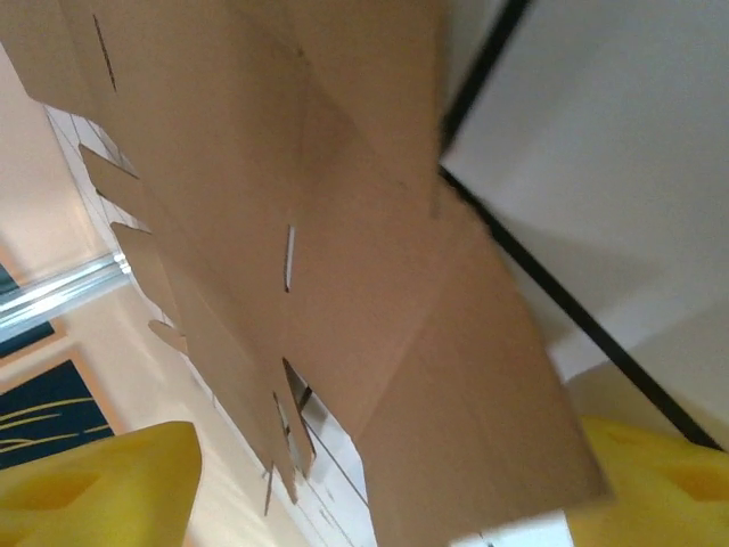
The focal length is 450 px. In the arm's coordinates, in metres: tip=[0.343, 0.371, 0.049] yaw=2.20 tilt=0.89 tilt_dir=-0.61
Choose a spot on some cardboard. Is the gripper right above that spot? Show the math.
Cardboard: at (264, 119)
Going straight down, the gripper lands at: (473, 363)
Offset right in the image ~ -0.082 m
Offset up in the image ~ 0.037 m
Image right, in the arm's axes = (cos(yaw), sin(yaw)) = (cos(2.20), sin(2.20)) = (-0.589, 0.808)
Image up, in the arm's axes = (-sin(yaw), cos(yaw)) = (-0.808, -0.589)
Move = offset right * image right + offset up * image up = -0.082 * (-0.589, 0.808) + 0.037 * (-0.808, -0.589) = (0.018, -0.088) m
Goal = tip + move = (0.343, 0.371) + (0.018, -0.088) = (0.361, 0.283) m
Length of the move = sqrt(0.018**2 + (-0.088)**2) = 0.090 m
Lined up (within 0.02 m)? 0.090 >= 0.02, so no
